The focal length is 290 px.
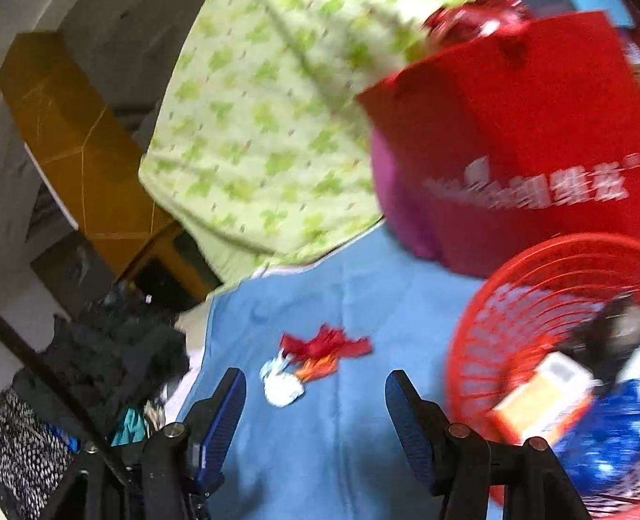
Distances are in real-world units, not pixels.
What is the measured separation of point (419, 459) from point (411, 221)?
1.601 ft

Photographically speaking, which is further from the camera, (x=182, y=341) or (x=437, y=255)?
(x=182, y=341)

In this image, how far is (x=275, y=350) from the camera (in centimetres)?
62.0

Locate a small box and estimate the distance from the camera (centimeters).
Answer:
(542, 402), 15.0 centimeters

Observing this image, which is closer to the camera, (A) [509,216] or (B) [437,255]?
(A) [509,216]

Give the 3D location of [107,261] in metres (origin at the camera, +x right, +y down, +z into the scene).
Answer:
(-1.062, -0.029, 1.166)

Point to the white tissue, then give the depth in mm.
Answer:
(282, 388), 441 mm

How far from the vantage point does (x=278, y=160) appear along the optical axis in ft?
3.555

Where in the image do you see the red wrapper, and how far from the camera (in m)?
[325,343], 0.465 m

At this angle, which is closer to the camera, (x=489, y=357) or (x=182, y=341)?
(x=489, y=357)

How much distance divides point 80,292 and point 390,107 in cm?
468.9

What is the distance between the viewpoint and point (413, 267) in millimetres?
555

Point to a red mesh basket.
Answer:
(476,340)

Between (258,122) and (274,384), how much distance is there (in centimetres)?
96.8

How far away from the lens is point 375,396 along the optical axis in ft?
1.154

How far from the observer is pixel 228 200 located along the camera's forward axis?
1136mm

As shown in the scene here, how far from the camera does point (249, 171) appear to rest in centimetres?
110.4

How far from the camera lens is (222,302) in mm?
918

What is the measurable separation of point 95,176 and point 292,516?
1412 millimetres

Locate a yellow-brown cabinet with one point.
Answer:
(82, 152)

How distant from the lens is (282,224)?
1.063 metres

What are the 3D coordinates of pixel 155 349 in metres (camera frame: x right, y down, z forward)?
(-0.541, 0.279, 0.805)
